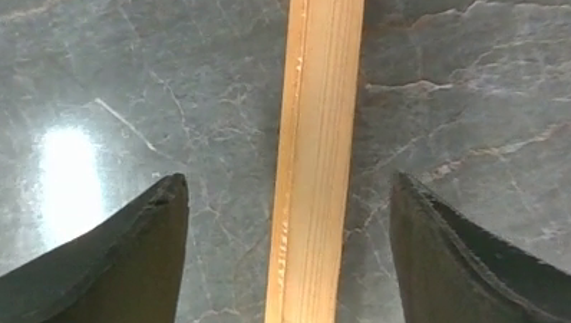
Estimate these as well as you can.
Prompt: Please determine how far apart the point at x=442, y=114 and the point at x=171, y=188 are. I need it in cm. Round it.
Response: 9 centimetres.

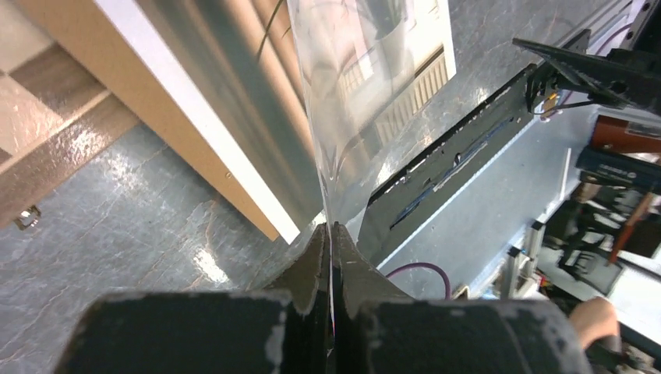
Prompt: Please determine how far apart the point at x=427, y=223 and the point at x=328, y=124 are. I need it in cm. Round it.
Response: 30 centimetres.

